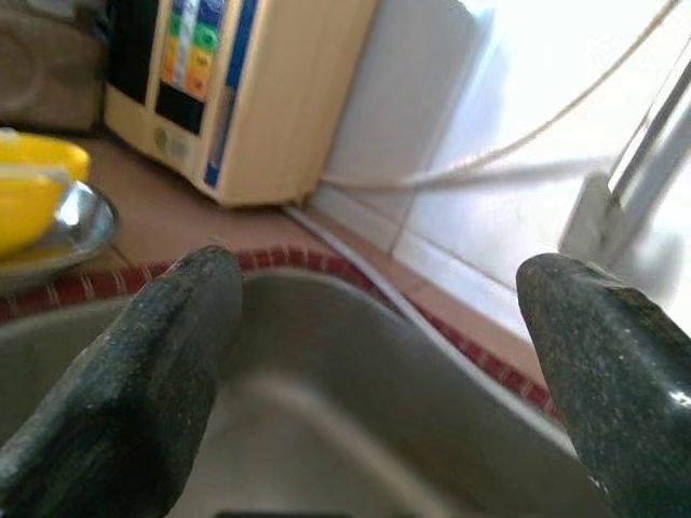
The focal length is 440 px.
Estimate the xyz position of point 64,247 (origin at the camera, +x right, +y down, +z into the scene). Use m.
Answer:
(-0.167, -0.002, 0.254)

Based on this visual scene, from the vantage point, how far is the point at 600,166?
356mm

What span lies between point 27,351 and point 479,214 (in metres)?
0.366

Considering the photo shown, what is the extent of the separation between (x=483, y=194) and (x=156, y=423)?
396 mm

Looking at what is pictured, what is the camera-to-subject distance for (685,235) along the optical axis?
331 millimetres

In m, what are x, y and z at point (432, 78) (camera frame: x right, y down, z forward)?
(0.085, -0.174, 0.434)

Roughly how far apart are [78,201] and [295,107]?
0.206 metres

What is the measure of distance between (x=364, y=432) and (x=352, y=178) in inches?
10.56

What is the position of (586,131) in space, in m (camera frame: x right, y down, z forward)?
(0.199, -0.100, 0.359)

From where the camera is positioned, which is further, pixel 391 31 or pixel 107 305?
pixel 391 31

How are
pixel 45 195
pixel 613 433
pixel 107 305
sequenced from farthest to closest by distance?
pixel 107 305, pixel 45 195, pixel 613 433

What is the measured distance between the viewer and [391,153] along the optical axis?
0.466m

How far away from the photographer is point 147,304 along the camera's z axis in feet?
0.227

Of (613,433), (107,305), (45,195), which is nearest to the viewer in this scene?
(613,433)

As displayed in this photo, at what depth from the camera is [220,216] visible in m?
0.416

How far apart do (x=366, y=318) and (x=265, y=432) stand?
0.142 metres

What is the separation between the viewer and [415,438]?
375 millimetres

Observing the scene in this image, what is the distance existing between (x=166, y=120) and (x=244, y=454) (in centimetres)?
31.3

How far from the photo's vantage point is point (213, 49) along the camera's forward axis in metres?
0.364

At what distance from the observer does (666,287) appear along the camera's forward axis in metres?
0.340

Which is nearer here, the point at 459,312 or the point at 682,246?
the point at 682,246

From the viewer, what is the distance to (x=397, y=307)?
381 mm

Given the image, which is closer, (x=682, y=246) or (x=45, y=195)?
(x=45, y=195)
